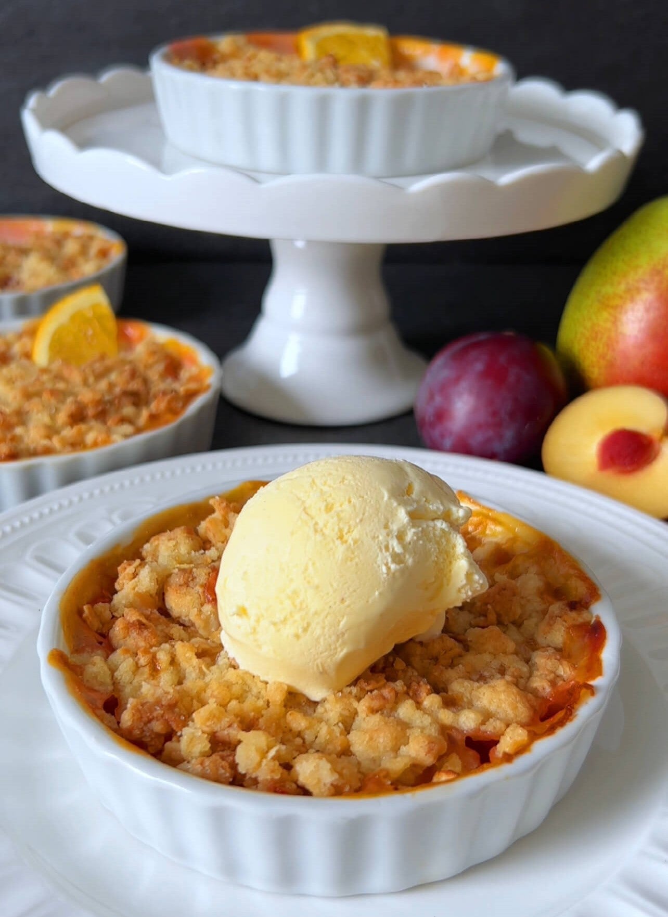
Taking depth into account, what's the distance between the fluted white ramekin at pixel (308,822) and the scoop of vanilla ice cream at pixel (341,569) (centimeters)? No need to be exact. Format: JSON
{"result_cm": 6}
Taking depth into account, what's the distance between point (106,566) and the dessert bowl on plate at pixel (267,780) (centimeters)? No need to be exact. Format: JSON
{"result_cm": 9}
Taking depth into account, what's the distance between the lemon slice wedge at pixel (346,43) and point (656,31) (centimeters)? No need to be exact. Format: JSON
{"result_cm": 20}
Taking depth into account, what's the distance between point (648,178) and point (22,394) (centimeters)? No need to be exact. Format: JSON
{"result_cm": 36}
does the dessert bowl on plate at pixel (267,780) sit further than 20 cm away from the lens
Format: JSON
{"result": true}
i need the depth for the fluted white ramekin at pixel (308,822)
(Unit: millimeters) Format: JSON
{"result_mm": 317}
